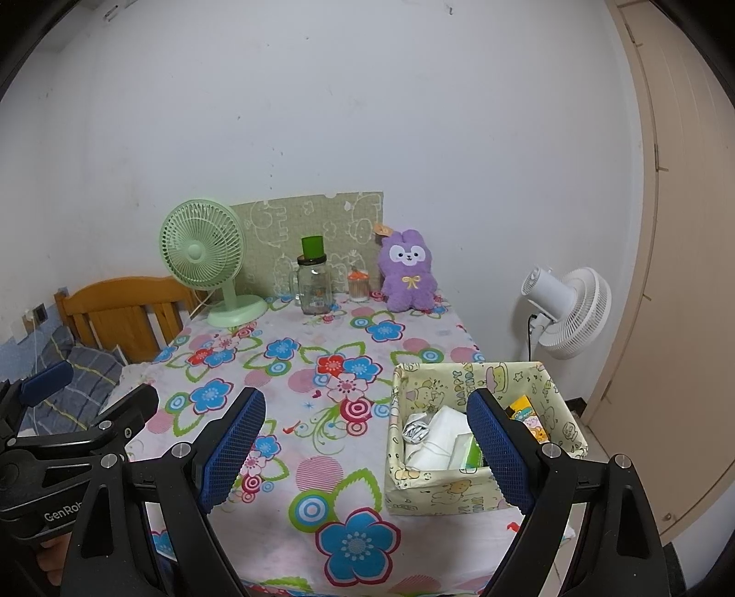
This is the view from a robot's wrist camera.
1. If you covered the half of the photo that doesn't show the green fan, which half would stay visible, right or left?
Left
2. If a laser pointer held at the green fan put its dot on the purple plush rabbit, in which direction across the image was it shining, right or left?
Right
